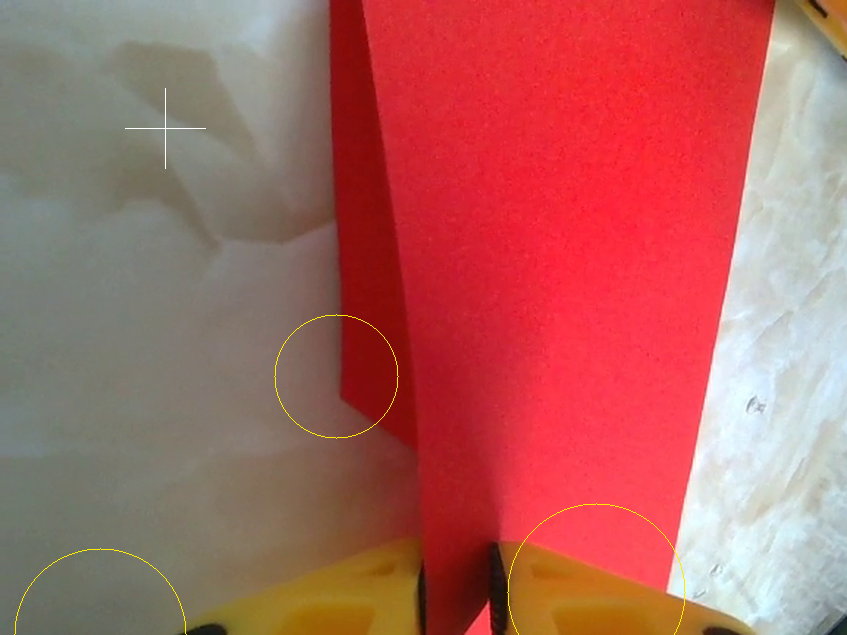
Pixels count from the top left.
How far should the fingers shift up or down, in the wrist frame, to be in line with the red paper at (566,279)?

up 0.039 m

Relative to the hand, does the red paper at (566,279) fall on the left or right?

right

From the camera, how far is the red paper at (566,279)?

roughly 0.103 m

